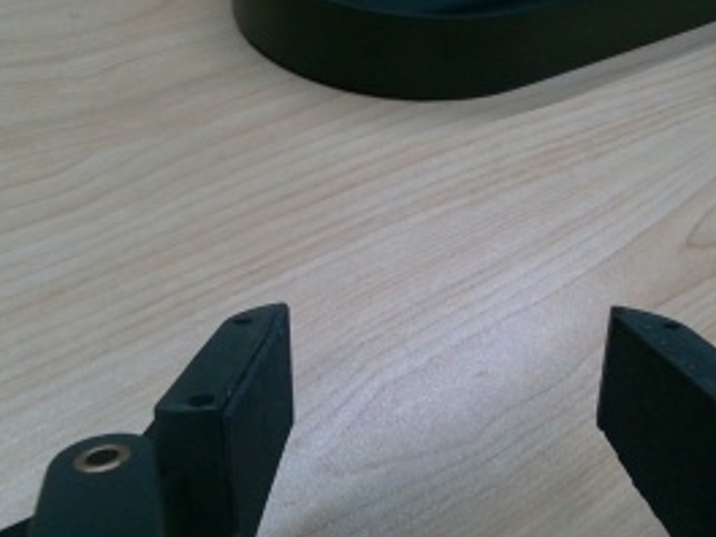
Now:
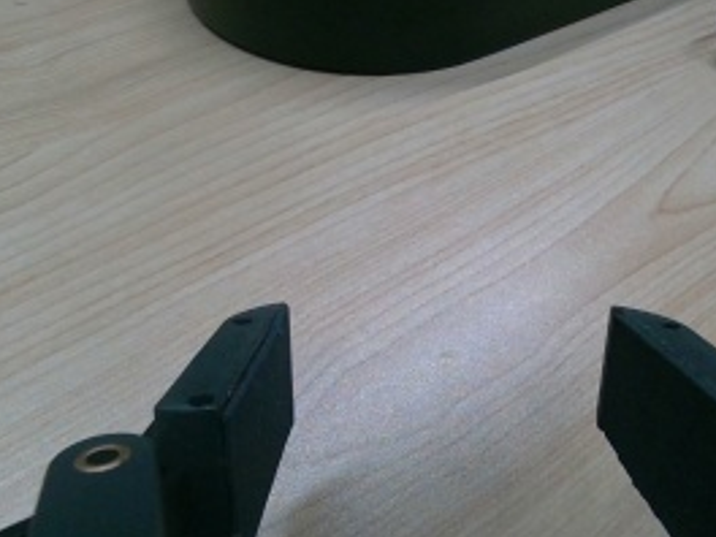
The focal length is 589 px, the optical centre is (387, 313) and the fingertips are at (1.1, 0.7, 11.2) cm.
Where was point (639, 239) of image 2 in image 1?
[668, 272]
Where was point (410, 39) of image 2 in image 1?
[451, 67]
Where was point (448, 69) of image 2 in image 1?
[486, 98]
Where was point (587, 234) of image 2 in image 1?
[617, 264]
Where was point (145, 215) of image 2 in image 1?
[194, 225]
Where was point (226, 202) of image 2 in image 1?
[272, 216]
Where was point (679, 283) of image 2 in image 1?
[707, 316]
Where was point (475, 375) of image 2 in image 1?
[510, 395]
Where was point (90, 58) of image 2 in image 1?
[142, 71]
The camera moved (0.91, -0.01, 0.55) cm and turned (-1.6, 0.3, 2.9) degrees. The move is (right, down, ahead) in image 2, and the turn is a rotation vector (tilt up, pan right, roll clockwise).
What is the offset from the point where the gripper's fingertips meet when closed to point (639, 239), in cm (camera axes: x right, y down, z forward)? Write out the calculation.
Same point in image 1: (668, 272)
Lens distortion: small
Without the rotation = (668, 272) rotated by (1.6, -0.3, -2.9) degrees = (662, 241)
Shift in x = 662 − 639 = 23 px
Pixels from centre = 662 − 387 = 275 px
Depth = (focal length × move right − pixels from centre × move ahead) / shift = (589 × 0.91 − 275 × 0.55) / 23 = (535.99 − 151.25) / 23 = 384.74 / 23 = 16.7 cm
Right of the camera = (x − centre x) × depth / focal length = (639 − 387) × 16.7 / 589 = 7.1 cm
Down from the camera = (y − centre y) × depth / focal length = (239 − 313) × 16.7 / 589 = -2.1 cm
From the fingertips = (right, down, depth) − fingertips = (7.1, -2.1, 16.7) − (1.1, 0.7, 11.2) = (6.0, -2.8, 5.5) cm
If I closed now, would that point be between the fingertips? no
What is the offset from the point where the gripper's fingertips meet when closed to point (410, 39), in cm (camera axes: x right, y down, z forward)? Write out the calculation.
Same point in image 1: (451, 67)
Lens distortion: small
Without the rotation = (451, 67) rotated by (1.6, -0.3, -2.9) degrees = (436, 45)
Shift in x = 436 − 410 = 26 px
Pixels from centre = 436 − 387 = 49 px
Depth = (focal length × move right − pixels from centre × move ahead) / shift = (589 × 0.91 − 49 × 0.55) / 26 = (535.99 − 26.95) / 26 = 509.04 / 26 = 19.6 cm
Right of the camera = (x − centre x) × depth / focal length = (410 − 387) × 19.6 / 589 = 0.8 cm
Down from the camera = (y − centre y) × depth / focal length = (39 − 313) × 19.6 / 589 = -9.1 cm
From the fingertips = (right, down, depth) − fingertips = (0.8, -9.1, 19.6) − (1.1, 0.7, 11.2) = (-0.3, -9.8, 8.4) cm
If I closed now, would that point be between the fingertips? no
